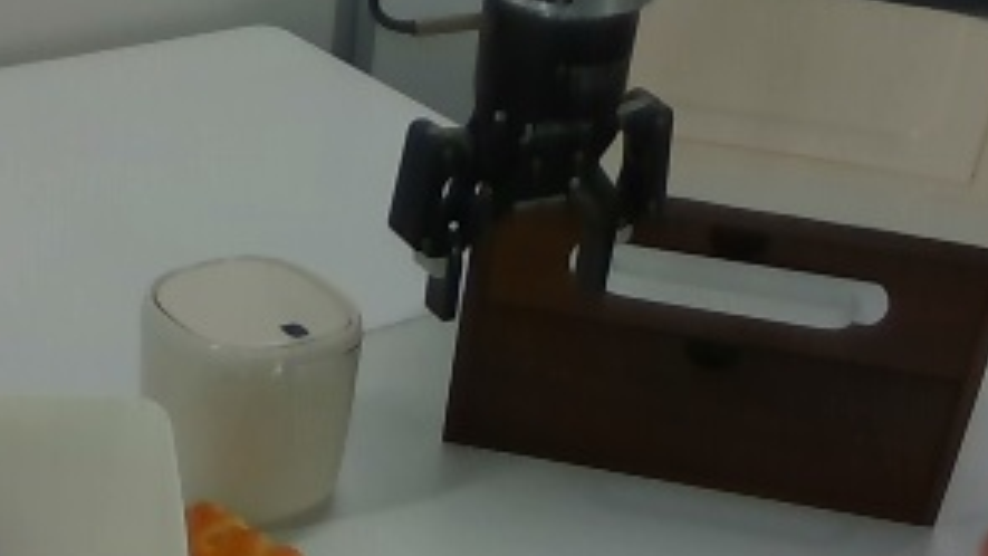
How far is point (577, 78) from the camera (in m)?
0.949
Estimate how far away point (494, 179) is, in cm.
99.6
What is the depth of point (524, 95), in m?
0.958
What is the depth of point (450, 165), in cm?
97.5
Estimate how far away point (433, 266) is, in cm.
102.2
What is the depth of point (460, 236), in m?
1.002
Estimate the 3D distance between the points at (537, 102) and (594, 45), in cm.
3.7
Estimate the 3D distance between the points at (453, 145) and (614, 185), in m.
0.101
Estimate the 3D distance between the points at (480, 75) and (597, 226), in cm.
12.0
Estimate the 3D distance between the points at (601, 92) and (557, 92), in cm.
2.2
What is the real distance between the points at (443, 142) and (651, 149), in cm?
12.5
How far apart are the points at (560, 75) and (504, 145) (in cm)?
5.0
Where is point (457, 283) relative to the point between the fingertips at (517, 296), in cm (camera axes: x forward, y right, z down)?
-3.9, -3.4, -0.2
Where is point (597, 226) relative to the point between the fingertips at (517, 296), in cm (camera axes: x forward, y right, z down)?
-0.2, 4.1, -3.6
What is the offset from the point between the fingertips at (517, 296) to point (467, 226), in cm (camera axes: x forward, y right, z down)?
-5.8, -3.0, -2.8
